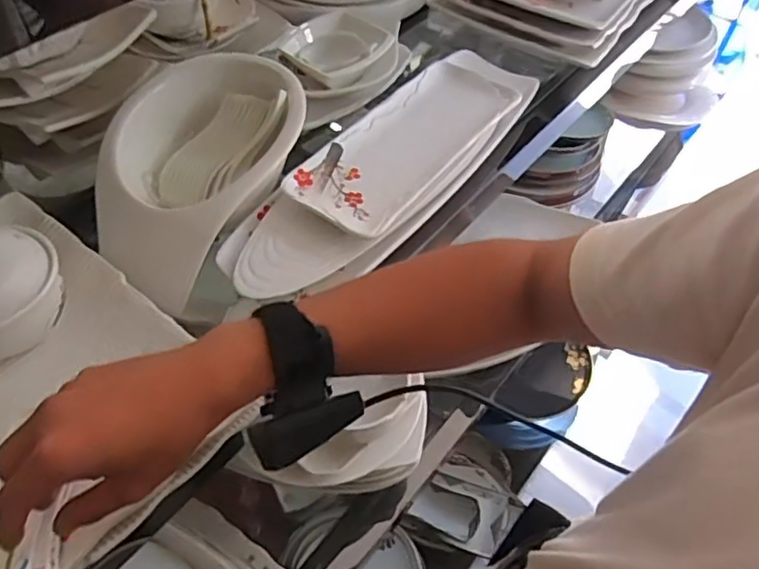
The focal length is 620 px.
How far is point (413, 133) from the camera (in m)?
0.671
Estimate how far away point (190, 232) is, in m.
0.596
